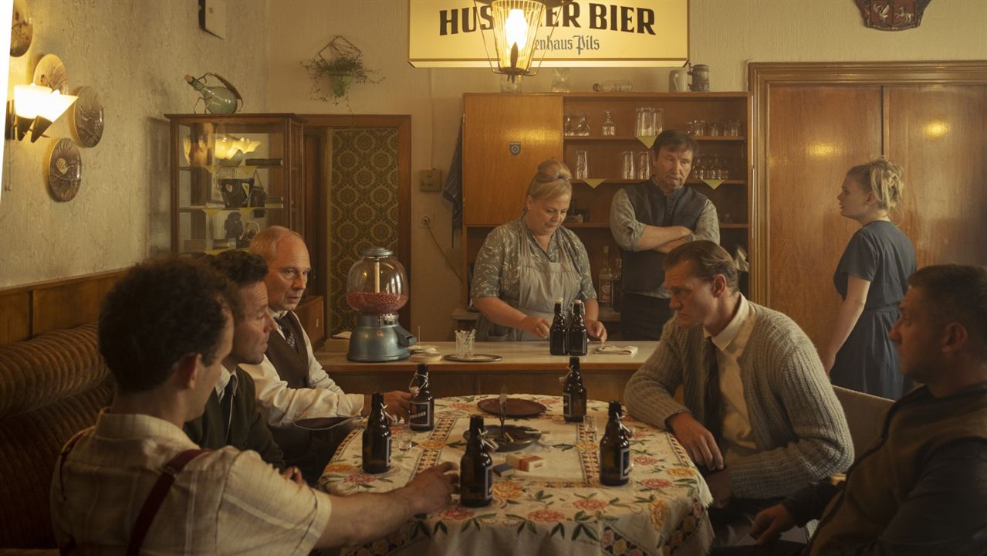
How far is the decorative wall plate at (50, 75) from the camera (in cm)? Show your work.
Endpoints: (52, 53), (52, 89)
True size ≈ 14.3 cm
Apparent size = 89 − 53 = 36 px
Focal length ≈ 890 px
Depth = focal length × true size ÷ apparent size = 890 × 14.3 ÷ 36 = 353.5 cm
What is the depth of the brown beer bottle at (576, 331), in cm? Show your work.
Endpoints: (579, 300), (577, 356)
True size ≈ 23.9 cm
Apparent size = √((579 − 577)² + (356 − 300)²) = 56 px
Depth = focal length × true size ÷ apparent size = 890 × 23.9 ÷ 56 = 379.8 cm
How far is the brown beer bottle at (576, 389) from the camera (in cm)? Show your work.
Endpoints: (575, 356), (574, 422)
True size ≈ 19.8 cm
Apparent size = √((575 − 574)² + (422 − 356)²) = 66 px
Depth = focal length × true size ÷ apparent size = 890 × 19.8 ÷ 66 = 267.0 cm
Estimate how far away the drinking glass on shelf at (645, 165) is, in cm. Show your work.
Endpoints: (644, 150), (644, 180)
True size ≈ 20.1 cm
Apparent size = 180 − 150 = 30 px
Depth = focal length × true size ÷ apparent size = 890 × 20.1 ÷ 30 = 596.3 cm
